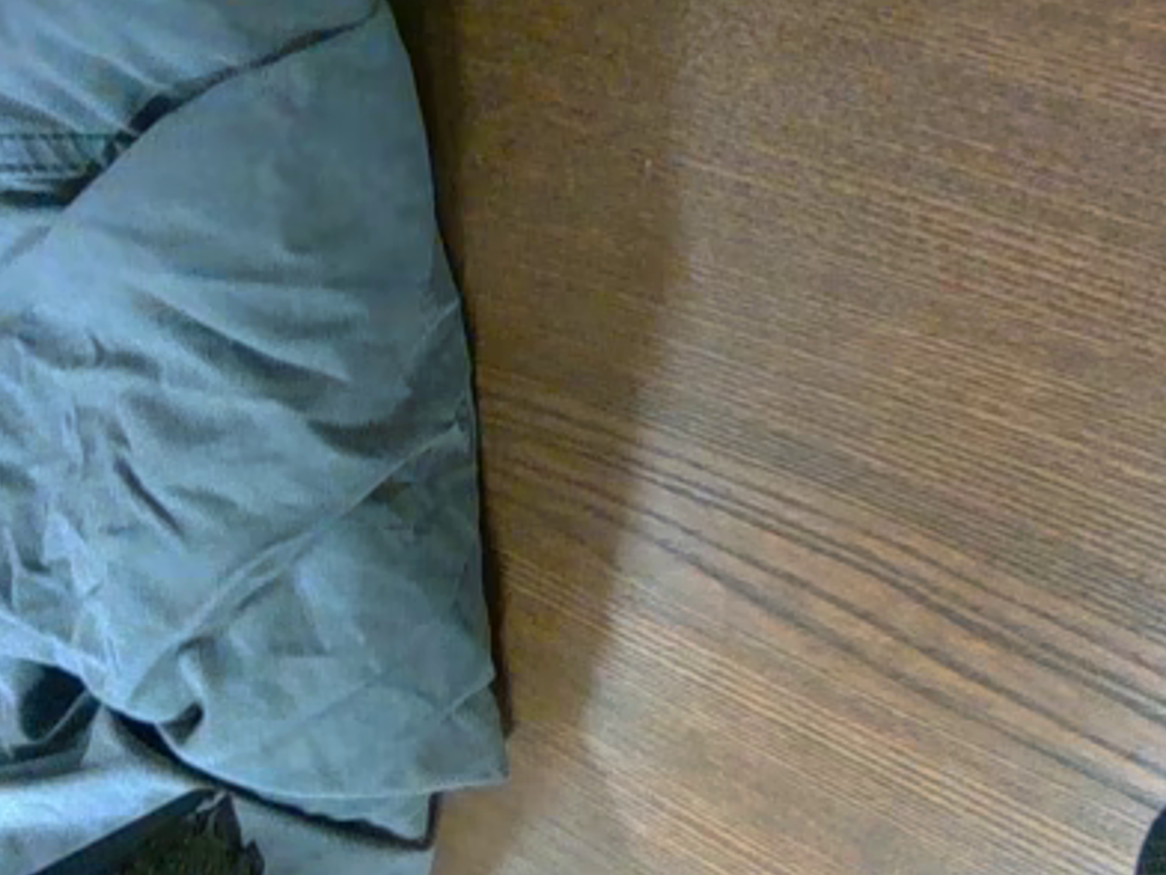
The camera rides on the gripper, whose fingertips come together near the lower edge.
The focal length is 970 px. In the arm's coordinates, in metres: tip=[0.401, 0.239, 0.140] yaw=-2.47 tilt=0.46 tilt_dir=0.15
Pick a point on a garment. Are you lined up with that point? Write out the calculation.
Garment: pixel (111, 325)
Where the gripper would land: (947, 522)
Offset right in the picture ~ -0.204 m
Offset up in the picture ~ 0.044 m
Picture right, in the arm's axes = (cos(yaw), sin(yaw)) = (cos(-2.47), sin(-2.47)) = (-0.783, -0.622)
Picture up, in the arm's axes = (-sin(yaw), cos(yaw)) = (0.622, -0.783)
Move = offset right * picture right + offset up * picture up = -0.204 * (-0.783, -0.622) + 0.044 * (0.622, -0.783) = (0.187, 0.092) m
Goal = tip + move = (0.401, 0.239) + (0.187, 0.092) = (0.588, 0.331) m
Distance to move = sqrt(0.187**2 + 0.092**2) = 0.208 m
Lined up (within 0.02 m)? 0.208 >= 0.02, so no
